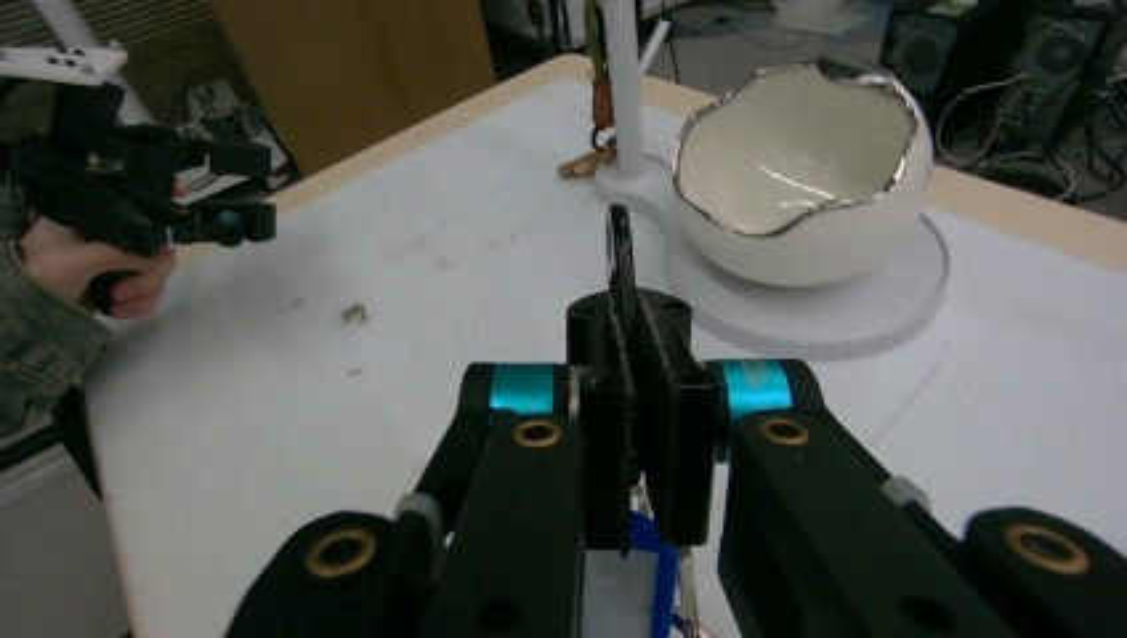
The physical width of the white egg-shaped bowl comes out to 12.8 cm.
